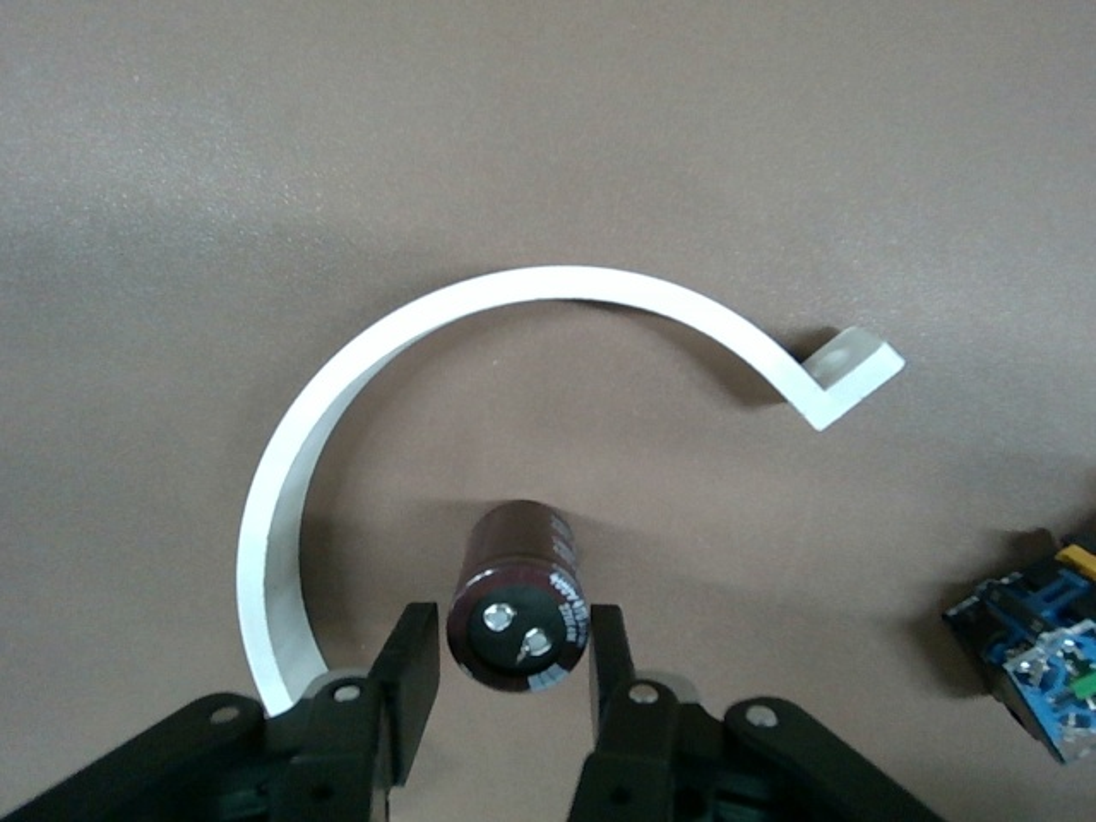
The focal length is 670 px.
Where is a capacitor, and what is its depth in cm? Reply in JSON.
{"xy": [519, 598], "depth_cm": 14.1}
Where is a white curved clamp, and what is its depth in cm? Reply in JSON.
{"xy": [343, 396], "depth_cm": 15.8}
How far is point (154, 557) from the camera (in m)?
0.184
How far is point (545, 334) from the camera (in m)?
0.176
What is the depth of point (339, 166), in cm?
16.7
